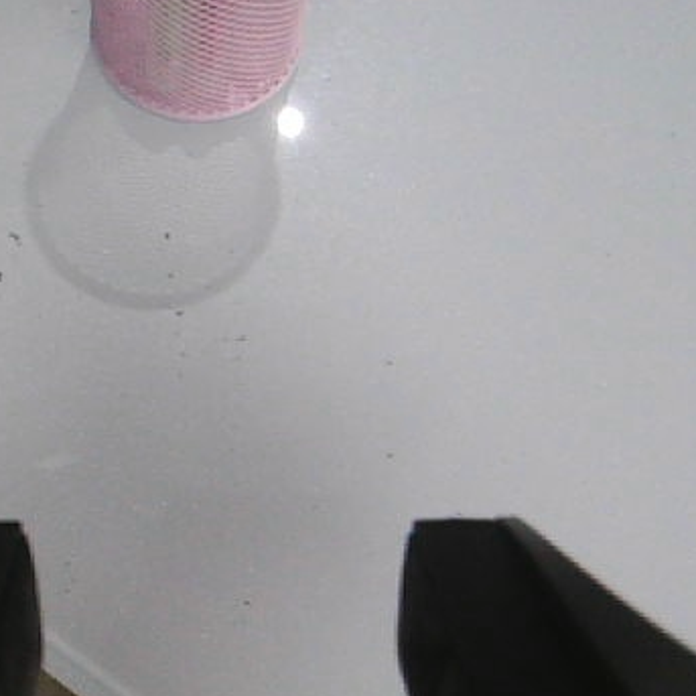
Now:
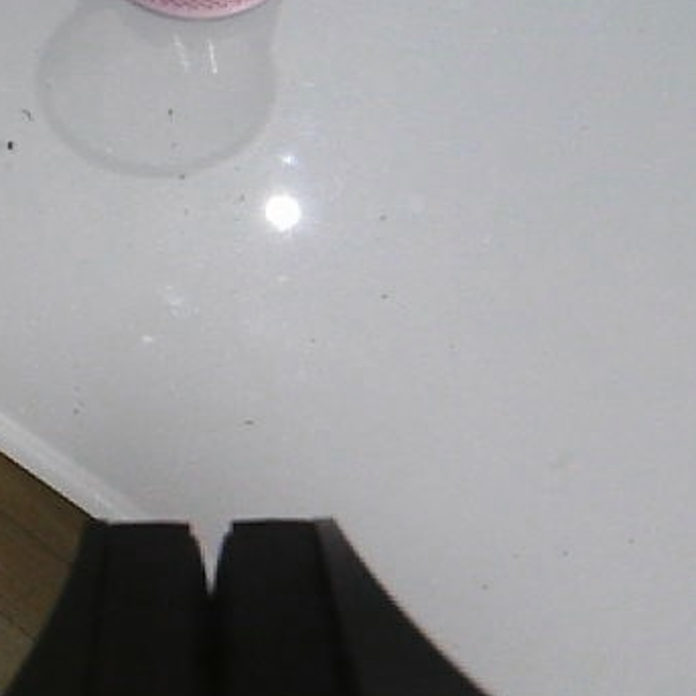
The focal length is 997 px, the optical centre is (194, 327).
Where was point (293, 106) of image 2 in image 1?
[298, 227]
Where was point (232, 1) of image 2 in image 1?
[234, 104]
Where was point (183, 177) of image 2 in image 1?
[181, 313]
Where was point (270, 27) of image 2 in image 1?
[275, 130]
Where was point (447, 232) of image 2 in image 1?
[457, 377]
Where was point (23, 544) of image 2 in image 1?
hidden
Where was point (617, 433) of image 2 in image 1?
hidden
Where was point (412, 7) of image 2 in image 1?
[428, 104]
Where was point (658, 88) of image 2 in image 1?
[687, 203]
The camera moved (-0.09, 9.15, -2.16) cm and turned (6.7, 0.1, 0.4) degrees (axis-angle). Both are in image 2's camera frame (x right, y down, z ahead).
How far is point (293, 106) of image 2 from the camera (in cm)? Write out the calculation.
Same point in image 1: (298, 227)
Lens distortion: small
Corrected for the turn = (298, 227) rotated by (-6.7, -0.1, -0.4) degrees = (295, 343)
Parallax in y = 343 - 106 = 237 px
Pixels from centre = 343 - 327 = 16 px
Depth = (focal length * move down - pixels from centre * move ahead) / parallax = (997 * 9.15 - 16 * (-2.16)) / 237 = (9122.55 - (-34.56)) / 237 = 9157.11 / 237 = 38.6 cm
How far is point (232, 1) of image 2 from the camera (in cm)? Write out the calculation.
Same point in image 1: (234, 104)
Lens distortion: small
Corrected for the turn = (234, 104) rotated by (-6.7, -0.1, -0.4) degrees = (230, 224)
Parallax in y = 224 - 1 = 223 px
Pixels from centre = 224 - 327 = -103 px
Depth = (focal length * move down - pixels from centre * move ahead) / parallax = (997 * 9.15 - (-103) * (-2.16)) / 223 = (9122.55 - 222.48) / 223 = 8900.07 / 223 = 39.9 cm
